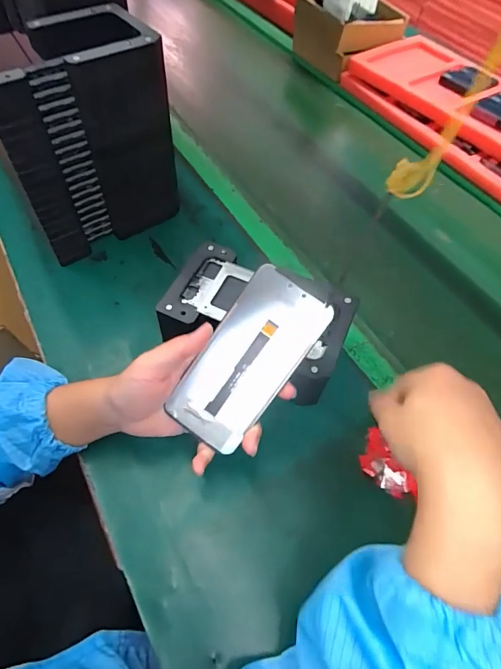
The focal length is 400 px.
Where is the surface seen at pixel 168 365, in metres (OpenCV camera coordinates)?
(-0.067, 0.025, 0.320)

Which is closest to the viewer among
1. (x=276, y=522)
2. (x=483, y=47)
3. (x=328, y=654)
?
(x=328, y=654)

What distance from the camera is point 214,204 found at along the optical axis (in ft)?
1.999

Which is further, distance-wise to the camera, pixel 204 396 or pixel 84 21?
pixel 84 21

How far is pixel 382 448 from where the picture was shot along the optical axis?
16.39 inches

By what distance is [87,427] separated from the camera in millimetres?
365

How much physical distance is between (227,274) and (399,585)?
31.5cm

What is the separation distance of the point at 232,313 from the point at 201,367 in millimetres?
54

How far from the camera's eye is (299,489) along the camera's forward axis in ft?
1.343

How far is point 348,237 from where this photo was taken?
2.129 ft

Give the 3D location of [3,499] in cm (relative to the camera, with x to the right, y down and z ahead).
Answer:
(-26.0, 17.3, 41.9)

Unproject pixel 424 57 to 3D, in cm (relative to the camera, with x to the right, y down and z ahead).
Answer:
(36.5, -58.3, 83.5)

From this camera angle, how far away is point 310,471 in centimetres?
41.7

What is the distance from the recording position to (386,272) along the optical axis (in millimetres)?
630

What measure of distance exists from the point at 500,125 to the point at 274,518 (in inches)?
28.88

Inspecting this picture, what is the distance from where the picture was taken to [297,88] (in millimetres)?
799

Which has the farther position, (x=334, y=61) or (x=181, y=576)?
(x=334, y=61)

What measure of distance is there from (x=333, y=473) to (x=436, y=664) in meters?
0.207

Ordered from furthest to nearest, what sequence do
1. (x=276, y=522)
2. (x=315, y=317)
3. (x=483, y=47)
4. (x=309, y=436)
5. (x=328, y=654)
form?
(x=483, y=47)
(x=309, y=436)
(x=276, y=522)
(x=315, y=317)
(x=328, y=654)

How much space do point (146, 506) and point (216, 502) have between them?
0.068 meters

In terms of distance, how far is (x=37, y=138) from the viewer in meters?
0.391

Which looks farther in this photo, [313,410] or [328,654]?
[313,410]

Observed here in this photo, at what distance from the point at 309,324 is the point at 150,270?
0.281 metres
